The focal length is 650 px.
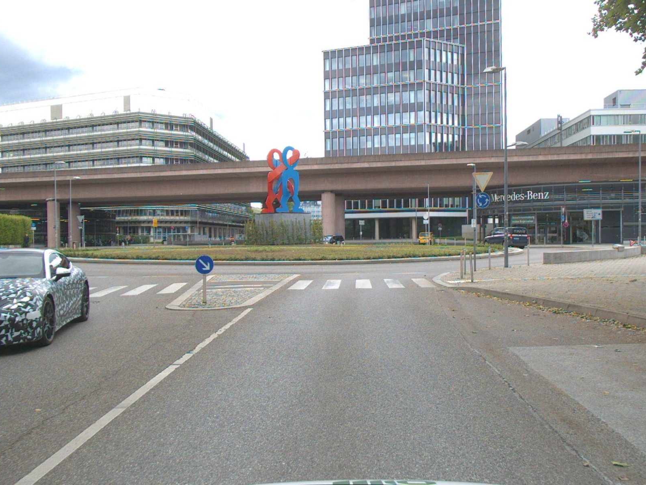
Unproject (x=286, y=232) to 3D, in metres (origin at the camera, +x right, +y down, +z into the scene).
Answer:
(-2.74, -0.75, 49.70)

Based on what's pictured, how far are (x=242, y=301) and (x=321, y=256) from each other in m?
22.3

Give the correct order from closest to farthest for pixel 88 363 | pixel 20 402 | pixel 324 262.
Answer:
pixel 20 402, pixel 88 363, pixel 324 262

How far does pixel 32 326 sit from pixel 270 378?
4.24 meters

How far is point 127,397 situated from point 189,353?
7.64ft

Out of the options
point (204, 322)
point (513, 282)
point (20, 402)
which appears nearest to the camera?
point (20, 402)

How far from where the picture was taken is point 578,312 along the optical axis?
12.3 meters

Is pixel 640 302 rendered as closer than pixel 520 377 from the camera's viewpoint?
No

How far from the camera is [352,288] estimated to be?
62.5 ft

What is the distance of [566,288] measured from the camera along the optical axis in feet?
51.2

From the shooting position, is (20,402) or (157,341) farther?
(157,341)

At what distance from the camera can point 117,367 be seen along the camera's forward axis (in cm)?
776

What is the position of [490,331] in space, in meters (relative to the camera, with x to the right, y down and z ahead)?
(2.74, 1.38, 10.56)

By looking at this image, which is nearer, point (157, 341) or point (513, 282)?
point (157, 341)

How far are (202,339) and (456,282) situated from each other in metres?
12.7

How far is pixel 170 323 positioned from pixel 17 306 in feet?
9.04

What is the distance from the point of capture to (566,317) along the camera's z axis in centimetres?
1174

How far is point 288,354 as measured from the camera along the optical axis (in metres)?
8.69

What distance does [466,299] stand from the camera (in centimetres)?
1571

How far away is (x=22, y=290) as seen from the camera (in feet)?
31.9

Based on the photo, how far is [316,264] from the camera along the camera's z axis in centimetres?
3386

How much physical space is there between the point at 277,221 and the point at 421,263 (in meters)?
18.2

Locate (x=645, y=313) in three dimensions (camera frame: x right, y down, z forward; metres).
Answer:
(5.37, 1.13, 10.64)
